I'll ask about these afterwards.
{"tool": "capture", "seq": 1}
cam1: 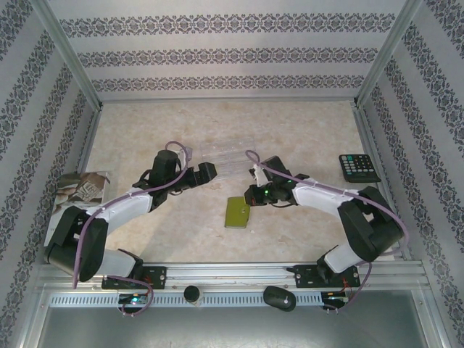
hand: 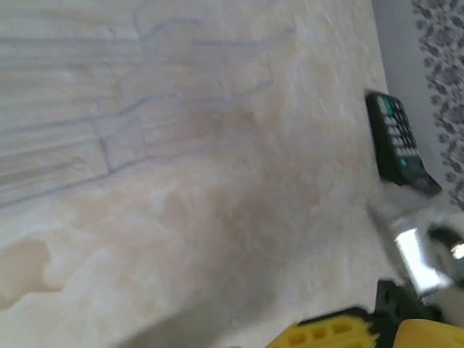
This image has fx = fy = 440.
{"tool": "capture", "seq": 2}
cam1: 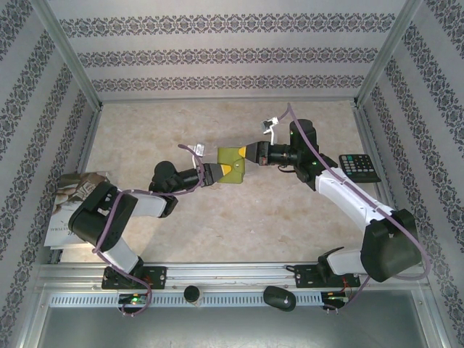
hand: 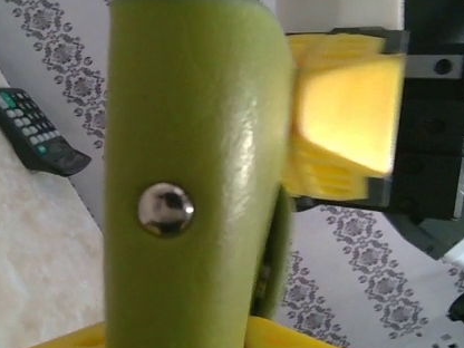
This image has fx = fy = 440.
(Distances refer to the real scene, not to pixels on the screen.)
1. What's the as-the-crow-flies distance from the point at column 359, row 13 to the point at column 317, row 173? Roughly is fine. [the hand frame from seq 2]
Approx. 4 inches
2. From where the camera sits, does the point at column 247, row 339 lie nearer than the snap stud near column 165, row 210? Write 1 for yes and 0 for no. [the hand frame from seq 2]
0
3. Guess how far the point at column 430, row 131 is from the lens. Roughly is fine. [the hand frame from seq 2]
Approx. 7 inches
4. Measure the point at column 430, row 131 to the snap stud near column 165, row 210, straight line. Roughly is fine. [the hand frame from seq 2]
Approx. 6 inches
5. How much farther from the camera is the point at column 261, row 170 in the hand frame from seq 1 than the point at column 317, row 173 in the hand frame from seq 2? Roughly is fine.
8 inches
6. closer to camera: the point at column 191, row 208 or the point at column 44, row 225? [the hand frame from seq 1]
The point at column 44, row 225
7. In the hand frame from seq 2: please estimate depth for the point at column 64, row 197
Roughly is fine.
Approx. 22 inches
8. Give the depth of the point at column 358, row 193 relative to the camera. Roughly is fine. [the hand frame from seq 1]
Approx. 20 inches
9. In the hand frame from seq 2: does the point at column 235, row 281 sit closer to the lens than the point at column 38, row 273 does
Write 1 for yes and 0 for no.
1
